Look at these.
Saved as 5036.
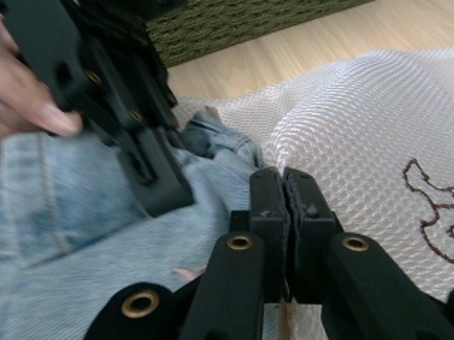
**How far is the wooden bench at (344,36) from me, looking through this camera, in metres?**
The camera is 0.330 meters from the wooden bench at (344,36).

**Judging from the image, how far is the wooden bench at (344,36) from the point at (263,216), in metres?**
I'd say 0.321 meters.

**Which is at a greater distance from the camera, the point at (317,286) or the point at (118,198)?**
The point at (118,198), by depth.

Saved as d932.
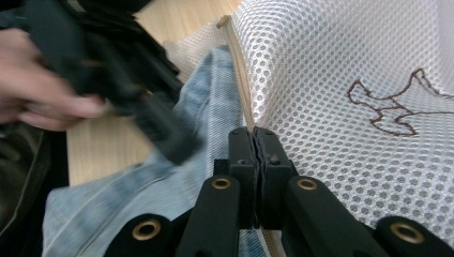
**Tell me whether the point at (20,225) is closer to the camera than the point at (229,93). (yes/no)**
No.

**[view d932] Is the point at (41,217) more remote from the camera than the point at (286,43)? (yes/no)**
Yes.

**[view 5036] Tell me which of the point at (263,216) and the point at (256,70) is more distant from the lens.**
The point at (256,70) is further away.

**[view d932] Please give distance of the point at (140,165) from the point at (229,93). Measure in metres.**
Best guess: 0.108 meters.

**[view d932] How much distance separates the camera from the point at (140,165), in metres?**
Looks like 0.207 meters.

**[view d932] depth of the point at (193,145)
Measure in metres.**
I'd estimate 0.118 meters.

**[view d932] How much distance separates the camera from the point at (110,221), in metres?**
That's 0.188 meters.

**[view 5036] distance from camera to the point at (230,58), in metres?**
Roughly 0.333 meters from the viewpoint.

